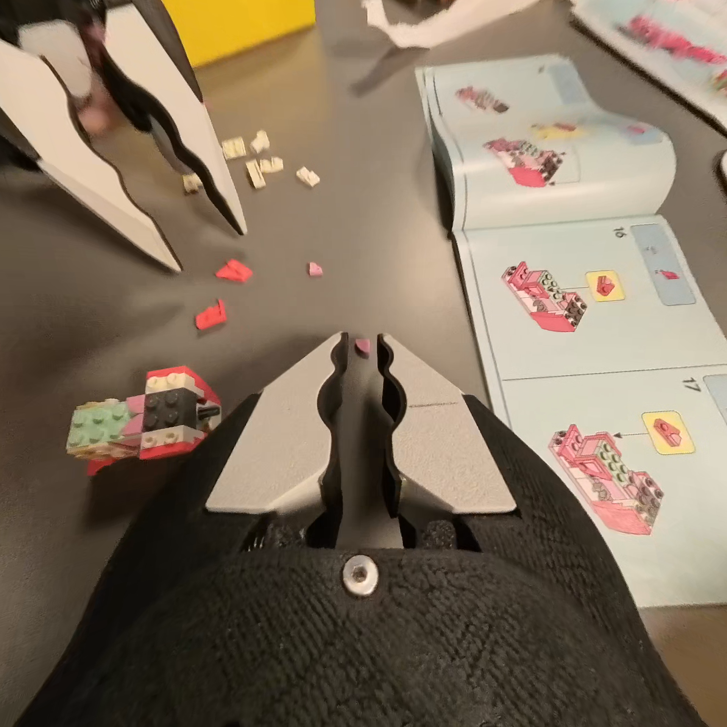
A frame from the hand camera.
| the surface at column 249, row 281 depth (centimeters) | 19.0 |
| straight-line distance the surface at column 690, row 498 to the surface at column 217, row 395 (centimeters) | 22.4 |
| d(the surface at column 451, row 476, the surface at column 249, row 281) (centimeters) | 16.9 |
| the surface at column 709, row 587 / the surface at column 72, row 354 distance (centimeters) | 32.2 |
